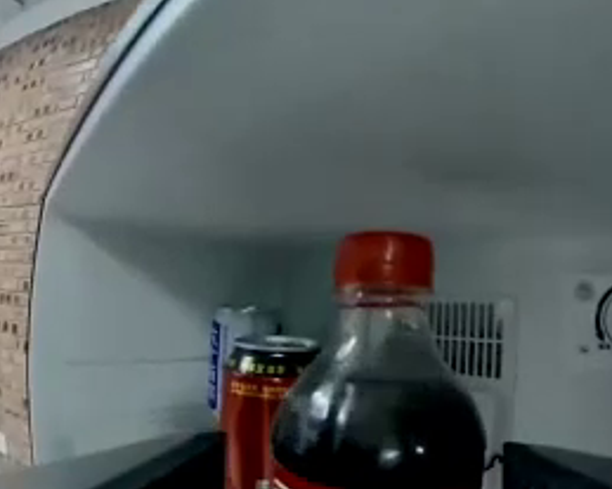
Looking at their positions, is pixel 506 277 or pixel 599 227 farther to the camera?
pixel 506 277

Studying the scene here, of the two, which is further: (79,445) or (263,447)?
(79,445)

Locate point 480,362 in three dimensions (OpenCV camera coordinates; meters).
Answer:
(0.109, 0.075, 0.200)

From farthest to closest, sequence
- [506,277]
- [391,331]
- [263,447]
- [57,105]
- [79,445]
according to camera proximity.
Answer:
[57,105]
[79,445]
[506,277]
[263,447]
[391,331]

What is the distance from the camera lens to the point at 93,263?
0.808 ft

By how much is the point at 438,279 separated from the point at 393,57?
0.608 feet

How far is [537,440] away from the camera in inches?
6.50

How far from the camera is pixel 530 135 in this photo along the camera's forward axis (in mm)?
86

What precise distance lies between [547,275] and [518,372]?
62mm

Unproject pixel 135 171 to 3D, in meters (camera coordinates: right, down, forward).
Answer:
(-0.073, -0.032, 0.149)

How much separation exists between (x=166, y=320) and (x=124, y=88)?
0.224 m

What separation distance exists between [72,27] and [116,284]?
2.103 m

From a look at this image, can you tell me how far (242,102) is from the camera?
0.093 metres

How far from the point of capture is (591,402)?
0.148 meters

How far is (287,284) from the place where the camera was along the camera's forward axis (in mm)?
305

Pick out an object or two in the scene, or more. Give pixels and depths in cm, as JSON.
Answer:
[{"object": "red can", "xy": [261, 416], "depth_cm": 17.8}]

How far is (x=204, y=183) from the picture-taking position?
157mm

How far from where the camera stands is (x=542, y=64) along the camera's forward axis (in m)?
0.060
